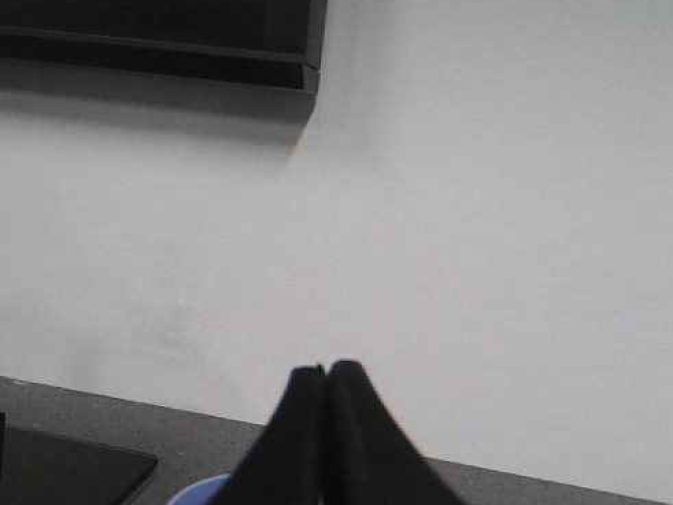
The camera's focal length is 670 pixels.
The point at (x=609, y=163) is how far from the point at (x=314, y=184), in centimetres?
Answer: About 25.6 cm apart.
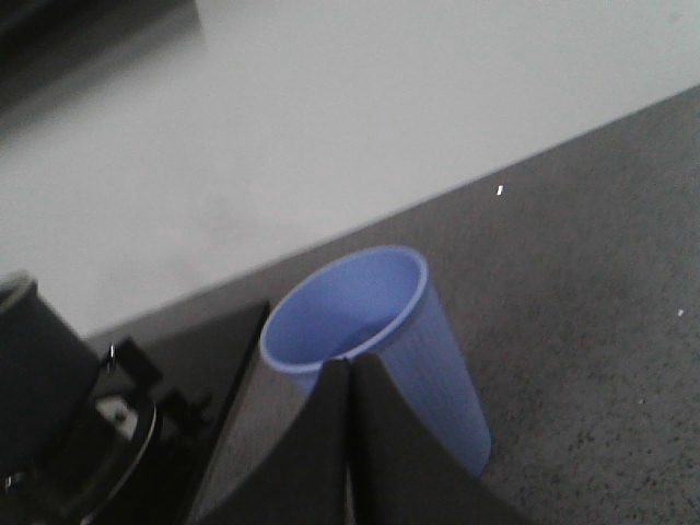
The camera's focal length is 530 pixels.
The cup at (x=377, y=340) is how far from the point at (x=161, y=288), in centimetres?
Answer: About 52.2 cm apart.
